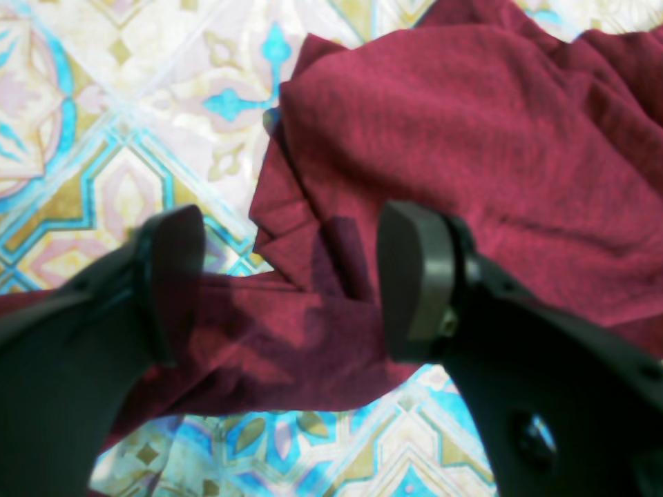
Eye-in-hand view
Input: is the point at <32, 201> nearer to camera compared to the point at <241, 451>
A. Yes
B. No
Output: A.
Input: Distance, the point at <230, 350> to the point at <241, 451>?
A. 5.7 cm
B. 2.6 cm
Output: A.
Input: How far away from the viewer does the point at <219, 109> sit?
A. 23.7 cm
B. 15.6 cm
Output: B.
